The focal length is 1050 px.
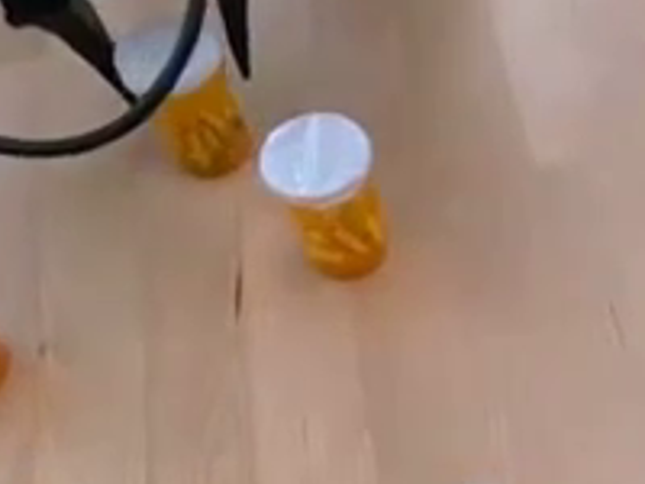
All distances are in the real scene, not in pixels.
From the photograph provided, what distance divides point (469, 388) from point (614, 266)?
90 millimetres

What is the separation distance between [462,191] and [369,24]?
0.129m

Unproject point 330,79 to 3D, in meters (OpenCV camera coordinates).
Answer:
(0.007, -0.084, 0.574)

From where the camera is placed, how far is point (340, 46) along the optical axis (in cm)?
58.7

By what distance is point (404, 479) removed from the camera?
0.428 meters

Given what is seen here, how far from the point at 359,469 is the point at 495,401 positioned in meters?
0.063

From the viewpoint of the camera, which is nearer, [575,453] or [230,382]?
[575,453]

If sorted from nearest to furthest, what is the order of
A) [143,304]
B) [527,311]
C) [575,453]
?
[575,453], [527,311], [143,304]

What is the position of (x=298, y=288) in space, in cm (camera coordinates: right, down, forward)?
(-1.0, 2.2, 49.8)

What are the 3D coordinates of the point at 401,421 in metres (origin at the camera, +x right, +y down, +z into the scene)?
(0.033, 0.075, 0.445)

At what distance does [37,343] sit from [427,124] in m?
0.209

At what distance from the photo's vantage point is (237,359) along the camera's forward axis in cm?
48.2

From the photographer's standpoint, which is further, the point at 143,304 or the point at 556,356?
the point at 143,304

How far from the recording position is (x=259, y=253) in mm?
516

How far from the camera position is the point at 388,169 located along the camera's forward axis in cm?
52.9

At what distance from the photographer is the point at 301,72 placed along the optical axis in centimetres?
58.1

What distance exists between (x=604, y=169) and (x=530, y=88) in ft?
0.216

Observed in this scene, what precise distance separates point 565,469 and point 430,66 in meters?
0.241

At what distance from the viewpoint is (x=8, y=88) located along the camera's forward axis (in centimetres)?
61.7

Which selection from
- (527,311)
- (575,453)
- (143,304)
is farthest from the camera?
(143,304)

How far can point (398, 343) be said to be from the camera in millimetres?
469

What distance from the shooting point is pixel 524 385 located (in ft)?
1.446

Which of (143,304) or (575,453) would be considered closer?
(575,453)
